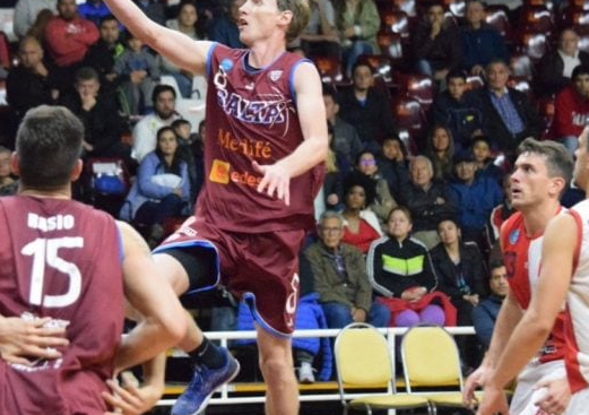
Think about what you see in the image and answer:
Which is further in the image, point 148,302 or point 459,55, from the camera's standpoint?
point 459,55

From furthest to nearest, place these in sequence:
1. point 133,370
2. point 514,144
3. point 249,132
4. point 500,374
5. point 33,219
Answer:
1. point 514,144
2. point 133,370
3. point 249,132
4. point 500,374
5. point 33,219

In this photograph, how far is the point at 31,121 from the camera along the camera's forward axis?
453cm

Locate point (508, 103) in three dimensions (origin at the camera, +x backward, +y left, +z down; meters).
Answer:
(-17.13, -2.47, -1.20)

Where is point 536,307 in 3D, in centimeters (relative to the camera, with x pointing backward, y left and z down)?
(-571, -93, 38)

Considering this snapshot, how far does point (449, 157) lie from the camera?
1594 centimetres

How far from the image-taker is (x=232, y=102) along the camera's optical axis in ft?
24.0

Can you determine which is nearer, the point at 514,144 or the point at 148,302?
the point at 148,302

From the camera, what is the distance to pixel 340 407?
44.2 feet

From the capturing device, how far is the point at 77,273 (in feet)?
14.8

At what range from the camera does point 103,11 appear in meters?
17.0

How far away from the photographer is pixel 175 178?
45.8 feet

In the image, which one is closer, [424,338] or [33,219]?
[33,219]

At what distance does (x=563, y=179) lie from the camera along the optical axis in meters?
6.95

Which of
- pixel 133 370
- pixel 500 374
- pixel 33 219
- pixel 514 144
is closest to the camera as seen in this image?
pixel 33 219

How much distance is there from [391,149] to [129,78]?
2.86 m

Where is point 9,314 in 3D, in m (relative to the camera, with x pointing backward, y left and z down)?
(-4.44, 0.86, 0.32)

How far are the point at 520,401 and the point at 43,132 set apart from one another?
134 inches

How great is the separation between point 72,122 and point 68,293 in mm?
532

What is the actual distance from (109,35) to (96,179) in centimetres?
262

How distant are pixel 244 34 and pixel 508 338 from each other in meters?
2.02

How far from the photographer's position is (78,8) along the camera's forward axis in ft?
55.9

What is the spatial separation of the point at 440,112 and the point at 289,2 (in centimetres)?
952
